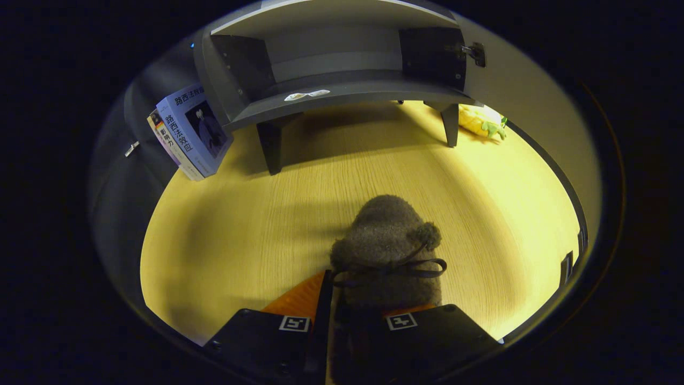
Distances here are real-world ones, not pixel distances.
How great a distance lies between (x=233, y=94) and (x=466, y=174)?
0.372 m

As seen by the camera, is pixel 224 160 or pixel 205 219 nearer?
pixel 205 219

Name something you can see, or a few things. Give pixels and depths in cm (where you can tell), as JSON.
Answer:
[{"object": "small white sticker", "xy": [313, 94], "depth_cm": 19.2}, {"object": "pom-pom", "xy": [428, 234]}, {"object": "fuzzy brown shoe", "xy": [386, 241]}, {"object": "wood counter", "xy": [240, 225], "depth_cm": 21.6}]

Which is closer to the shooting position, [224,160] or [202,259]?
[202,259]

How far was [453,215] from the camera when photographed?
0.187m

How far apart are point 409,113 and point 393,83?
20.7cm

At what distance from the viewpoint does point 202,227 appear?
22.1 cm

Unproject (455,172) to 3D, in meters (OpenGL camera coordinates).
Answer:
(0.178, 0.038, -0.234)

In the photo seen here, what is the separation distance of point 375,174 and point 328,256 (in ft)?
0.473

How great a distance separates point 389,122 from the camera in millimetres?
360

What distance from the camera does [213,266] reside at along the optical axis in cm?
17.3

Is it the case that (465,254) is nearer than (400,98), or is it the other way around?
(465,254)

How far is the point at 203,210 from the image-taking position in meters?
0.247

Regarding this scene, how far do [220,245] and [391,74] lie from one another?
48.2cm

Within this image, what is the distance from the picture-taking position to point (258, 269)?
169 mm

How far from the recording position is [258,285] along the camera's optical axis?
15.5 centimetres

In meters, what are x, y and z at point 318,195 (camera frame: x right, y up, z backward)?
(-0.031, -0.005, -0.234)

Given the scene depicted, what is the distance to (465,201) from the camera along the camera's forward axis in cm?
19.7
